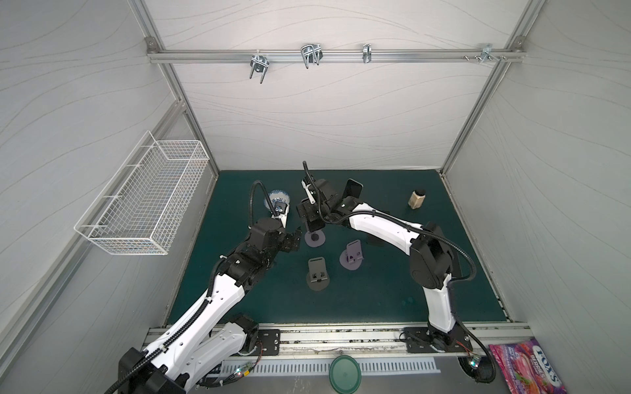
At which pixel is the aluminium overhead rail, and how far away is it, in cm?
(326, 55), 80.2 cm
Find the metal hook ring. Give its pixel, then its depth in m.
(366, 56), 0.798 m
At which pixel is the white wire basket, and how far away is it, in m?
(141, 210), 0.694 m
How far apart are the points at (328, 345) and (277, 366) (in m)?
0.164
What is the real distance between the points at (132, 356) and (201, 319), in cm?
10.7
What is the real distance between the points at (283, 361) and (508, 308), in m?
0.814
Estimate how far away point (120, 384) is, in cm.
36.9
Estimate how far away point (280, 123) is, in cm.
105.8
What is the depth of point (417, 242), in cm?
51.6
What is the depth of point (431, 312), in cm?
64.0
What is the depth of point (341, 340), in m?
0.768
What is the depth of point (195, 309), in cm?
45.8
